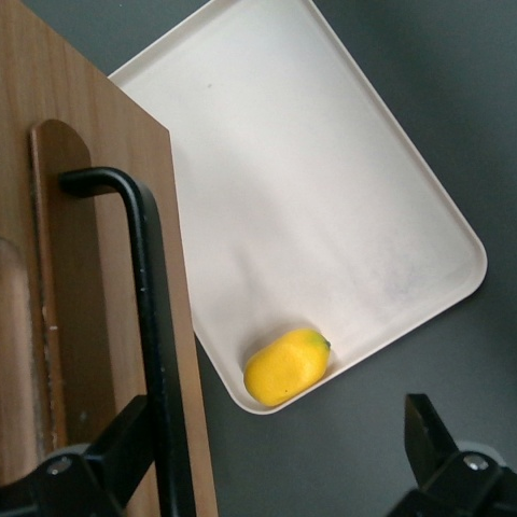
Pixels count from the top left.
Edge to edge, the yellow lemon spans 48 millimeters.
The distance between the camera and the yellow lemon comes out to 354 millimeters.
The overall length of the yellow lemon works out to 81 millimeters.
